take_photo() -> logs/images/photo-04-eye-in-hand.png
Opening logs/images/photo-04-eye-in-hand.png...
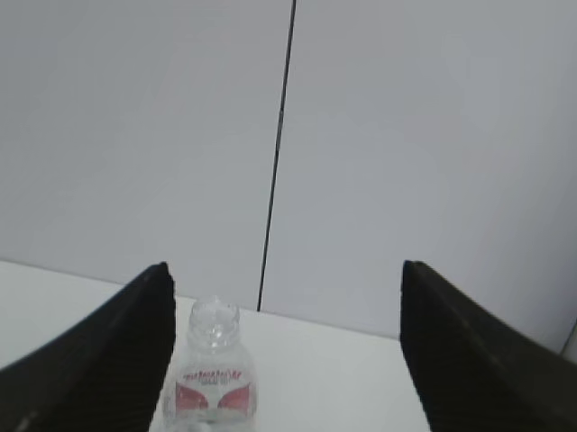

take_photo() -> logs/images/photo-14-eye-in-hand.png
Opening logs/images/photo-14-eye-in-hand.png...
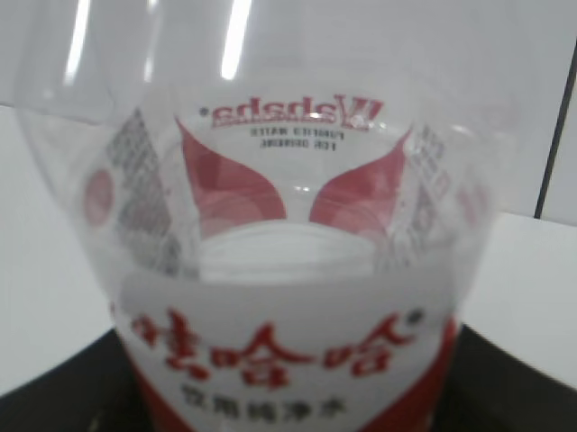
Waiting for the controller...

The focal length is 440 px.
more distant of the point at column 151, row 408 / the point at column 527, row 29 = The point at column 527, row 29
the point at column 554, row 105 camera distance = 242 millimeters
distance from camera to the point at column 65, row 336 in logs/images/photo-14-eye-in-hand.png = 241 millimeters
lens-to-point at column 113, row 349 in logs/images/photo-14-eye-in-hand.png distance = 79 millimeters
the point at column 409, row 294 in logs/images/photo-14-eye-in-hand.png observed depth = 99 millimeters
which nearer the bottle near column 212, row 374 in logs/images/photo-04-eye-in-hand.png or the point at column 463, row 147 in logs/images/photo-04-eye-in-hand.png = The bottle near column 212, row 374 in logs/images/photo-04-eye-in-hand.png
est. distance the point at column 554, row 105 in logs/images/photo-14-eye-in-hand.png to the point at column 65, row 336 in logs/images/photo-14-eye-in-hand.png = 293 millimeters
